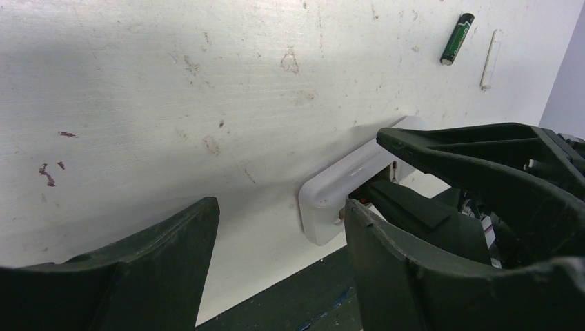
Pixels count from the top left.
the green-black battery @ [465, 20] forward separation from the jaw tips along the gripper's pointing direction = 17 cm
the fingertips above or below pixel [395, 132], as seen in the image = below
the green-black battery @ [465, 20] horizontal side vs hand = right
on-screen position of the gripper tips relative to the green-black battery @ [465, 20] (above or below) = below
